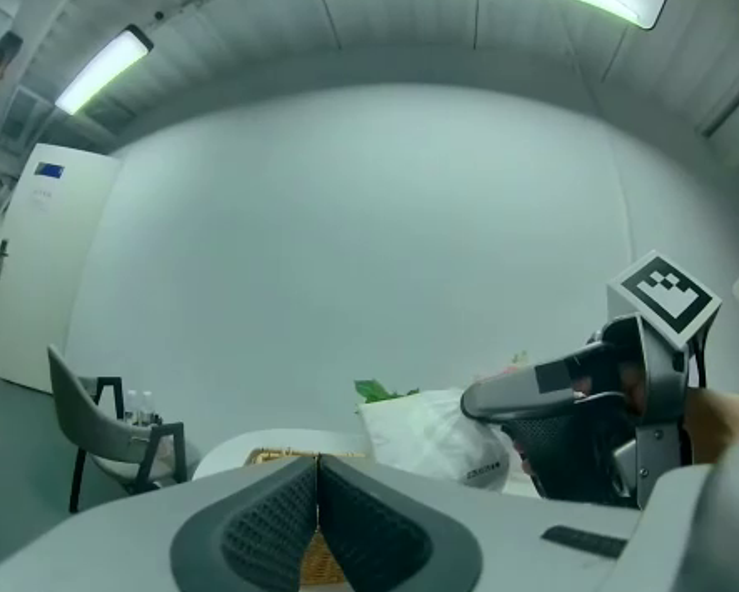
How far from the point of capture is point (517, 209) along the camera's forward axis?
86.7cm

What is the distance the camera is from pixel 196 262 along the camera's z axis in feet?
3.276

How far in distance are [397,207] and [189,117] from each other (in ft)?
5.498

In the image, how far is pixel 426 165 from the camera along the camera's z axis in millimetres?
951

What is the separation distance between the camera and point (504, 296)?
0.801m

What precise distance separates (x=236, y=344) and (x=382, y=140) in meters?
1.024

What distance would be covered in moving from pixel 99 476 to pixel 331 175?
1920 millimetres

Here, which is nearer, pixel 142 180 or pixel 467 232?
pixel 467 232

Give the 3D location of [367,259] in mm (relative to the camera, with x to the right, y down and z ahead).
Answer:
(-4, -127, 886)

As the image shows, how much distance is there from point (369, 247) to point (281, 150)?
0.678 meters

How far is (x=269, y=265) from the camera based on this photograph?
93.4 centimetres

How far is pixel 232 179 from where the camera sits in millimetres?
1085

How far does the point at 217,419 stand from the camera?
2.644 feet

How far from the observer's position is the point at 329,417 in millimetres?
767

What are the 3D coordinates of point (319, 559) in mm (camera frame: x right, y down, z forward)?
(-35, 252, 162)

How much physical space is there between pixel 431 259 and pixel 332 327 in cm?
40.0

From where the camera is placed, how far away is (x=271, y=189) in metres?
1.027

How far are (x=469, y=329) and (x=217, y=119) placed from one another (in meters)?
1.775

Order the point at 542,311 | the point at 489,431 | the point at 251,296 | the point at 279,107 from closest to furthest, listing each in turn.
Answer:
the point at 489,431
the point at 542,311
the point at 251,296
the point at 279,107

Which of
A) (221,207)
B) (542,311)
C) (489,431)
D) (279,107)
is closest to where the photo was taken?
(489,431)

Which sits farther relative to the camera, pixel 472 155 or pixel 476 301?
pixel 472 155

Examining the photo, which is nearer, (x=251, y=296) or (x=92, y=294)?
(x=251, y=296)

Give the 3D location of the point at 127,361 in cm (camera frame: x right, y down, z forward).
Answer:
(-127.9, 31.3, 93.5)
